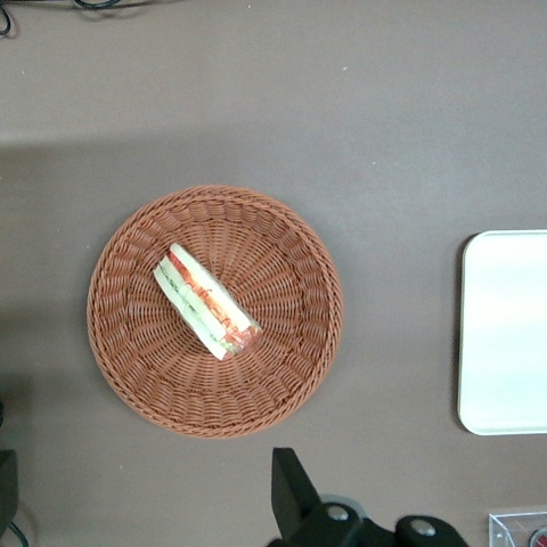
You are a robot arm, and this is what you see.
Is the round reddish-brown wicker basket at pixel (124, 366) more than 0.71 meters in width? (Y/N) N
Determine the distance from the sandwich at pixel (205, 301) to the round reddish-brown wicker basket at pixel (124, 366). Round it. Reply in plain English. It comes to 0.14 meters.
